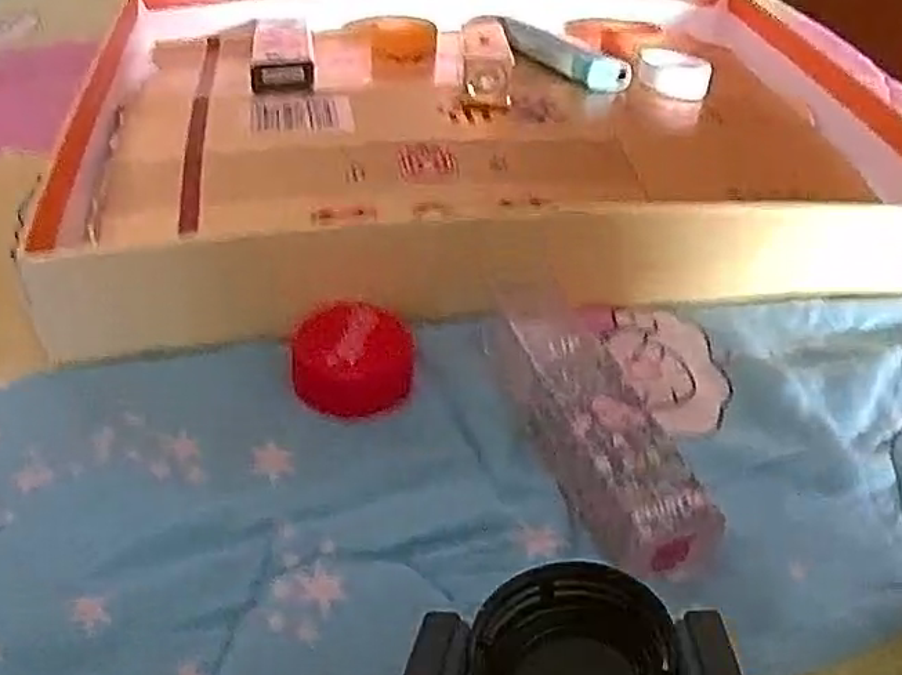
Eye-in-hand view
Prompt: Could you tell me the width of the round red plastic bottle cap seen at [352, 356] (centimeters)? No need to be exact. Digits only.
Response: 3

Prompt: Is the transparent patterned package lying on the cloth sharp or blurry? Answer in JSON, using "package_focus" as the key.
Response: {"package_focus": "blurry"}

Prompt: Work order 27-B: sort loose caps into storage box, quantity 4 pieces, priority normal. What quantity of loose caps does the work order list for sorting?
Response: The work order lists 4 pieces.

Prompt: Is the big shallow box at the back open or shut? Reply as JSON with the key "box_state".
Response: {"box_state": "open"}

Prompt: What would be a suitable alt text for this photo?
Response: A robot gripper's view of small items on a star-patterned cloth, with more items in a shallow box behind.

